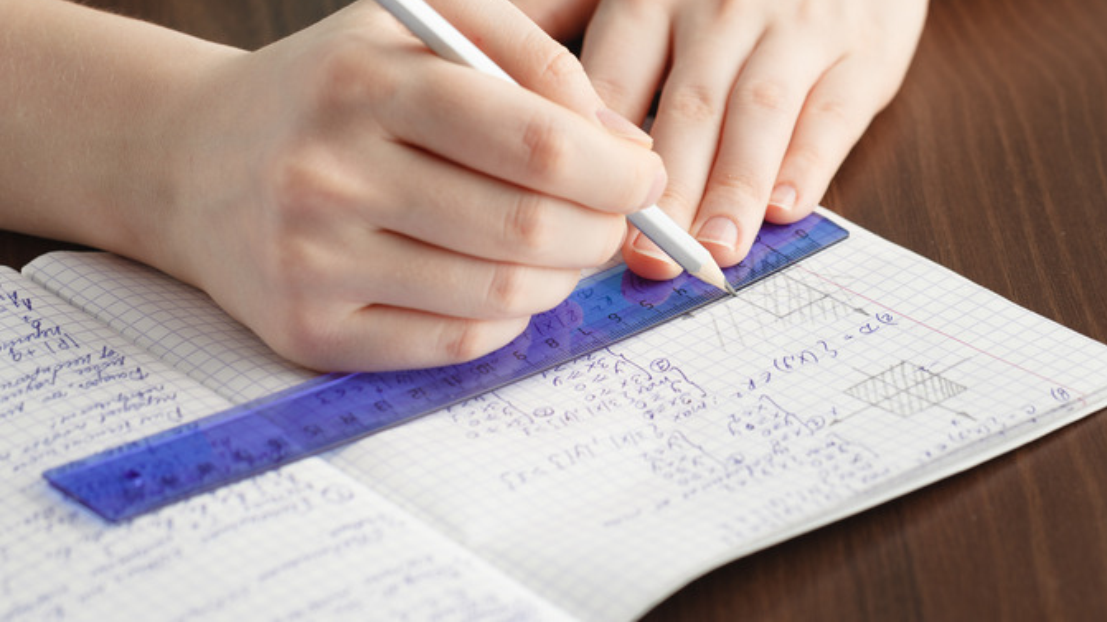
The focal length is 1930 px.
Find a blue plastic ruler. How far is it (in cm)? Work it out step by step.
Pixel: (401, 393)
Edge pixels: (78, 499), (843, 235)
Apparent size = sqrt((843 - 78)^2 + (499 - 235)^2) = 809 px
True size ≈ 19.8 cm
Depth = focal length * true size / apparent size = 1930 * 19.8 / 809 = 47.2 cm
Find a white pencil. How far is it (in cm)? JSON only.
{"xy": [405, 5], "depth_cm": 44.0}
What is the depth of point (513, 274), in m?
0.467
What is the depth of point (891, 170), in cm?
56.8
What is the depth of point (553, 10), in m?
0.637
